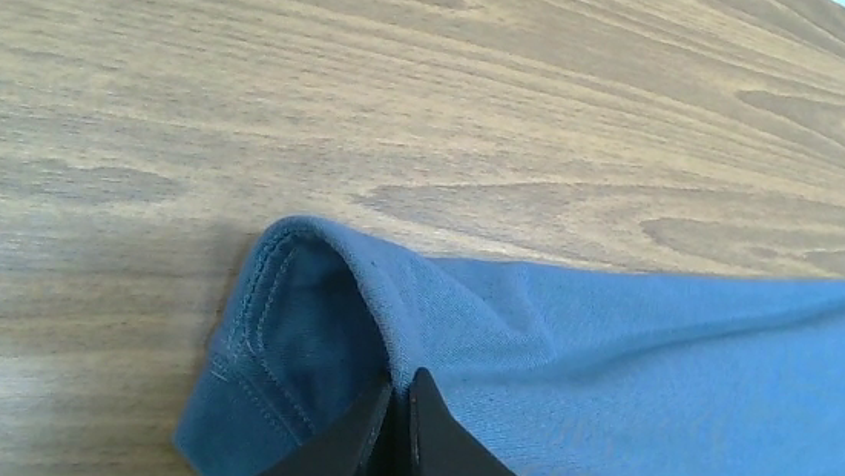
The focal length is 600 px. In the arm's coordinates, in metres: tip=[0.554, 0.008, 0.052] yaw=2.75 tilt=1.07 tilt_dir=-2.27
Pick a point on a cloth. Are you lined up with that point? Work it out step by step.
Cloth: pixel (769, 389)
Where the gripper would land if lowered vertically: (350, 371)
Gap right in the image ≈ 0.193 m
Gap up in the image ≈ -0.010 m
Image right, in the arm's axes = (cos(yaw), sin(yaw)) = (cos(2.75), sin(2.75)) = (-0.924, 0.382)
Image up, in the arm's axes = (-sin(yaw), cos(yaw)) = (-0.382, -0.924)
Move = gap right × image right + gap up × image up = 0.193 × (-0.924, 0.382) + (-0.010) × (-0.382, -0.924) = (-0.175, 0.083) m
New position = tip + move = (0.554, 0.008) + (-0.175, 0.083) = (0.379, 0.091) m
Distance to move = √((-0.175)² + 0.083²) = 0.194 m
Lined up (within 0.02 m)? 0.194 ≥ 0.02, so no
